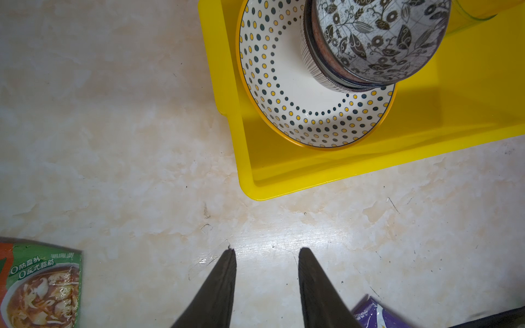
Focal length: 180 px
The yellow plastic bin seen at [458, 107] lies to the gripper's right.
In the gripper frame, the vertical correction needed to align with the yellow plastic bin seen at [458, 107] is 2.3 centimeters up.
Distance from the fingertips to the dotted plate seen at [320, 117]: 18.7 centimeters.
The fingertips would come level with the yellow plastic bin seen at [458, 107] after a forward move of 22.4 centimeters.
